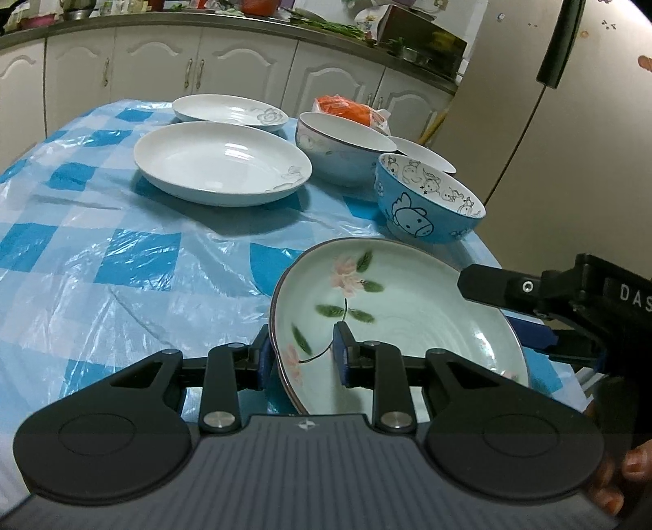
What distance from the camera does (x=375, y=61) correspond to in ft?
3.53

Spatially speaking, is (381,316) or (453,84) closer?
(381,316)

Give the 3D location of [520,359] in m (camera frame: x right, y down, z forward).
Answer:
(0.136, 0.065, 0.159)

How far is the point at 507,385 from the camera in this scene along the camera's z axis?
0.210 feet

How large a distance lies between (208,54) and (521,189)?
117.5 cm

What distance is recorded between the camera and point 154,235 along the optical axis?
0.22m

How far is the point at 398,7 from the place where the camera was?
98.9 centimetres

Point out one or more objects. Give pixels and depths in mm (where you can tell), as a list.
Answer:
- small white dish [424, 155]
- white bowl [342, 147]: 311 mm
- blue checked tablecloth [102, 244]: 196 mm
- fridge [571, 122]
- blue cartoon bowl [424, 203]

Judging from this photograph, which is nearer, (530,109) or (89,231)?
(89,231)

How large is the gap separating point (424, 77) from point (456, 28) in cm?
69.3

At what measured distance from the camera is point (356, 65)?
1.08 m

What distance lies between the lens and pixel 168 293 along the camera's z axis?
0.605ft

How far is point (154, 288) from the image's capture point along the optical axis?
0.603 feet

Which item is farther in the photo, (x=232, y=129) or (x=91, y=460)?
(x=232, y=129)

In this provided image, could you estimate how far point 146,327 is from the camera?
0.16 meters

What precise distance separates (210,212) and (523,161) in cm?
68.3

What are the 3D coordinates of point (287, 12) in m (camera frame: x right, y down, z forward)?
(-0.134, -1.332, 1.239)

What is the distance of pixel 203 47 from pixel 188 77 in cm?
14.3
